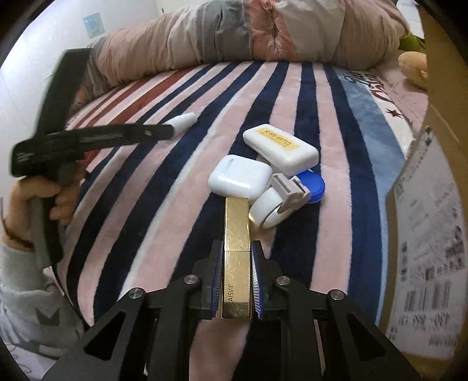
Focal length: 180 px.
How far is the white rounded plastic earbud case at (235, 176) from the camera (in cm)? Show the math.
Physical size ≈ 4.9 cm
Edge pixels: (212, 171), (267, 185)
Size in the image = √((267 − 212)² + (185 − 171)²) = 57 px
Depth = focal length × physical size ÷ size in the image = 180 × 4.9 ÷ 57 = 15.5 cm
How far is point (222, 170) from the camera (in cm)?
15.3
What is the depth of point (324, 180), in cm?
15.1
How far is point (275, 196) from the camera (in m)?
0.120
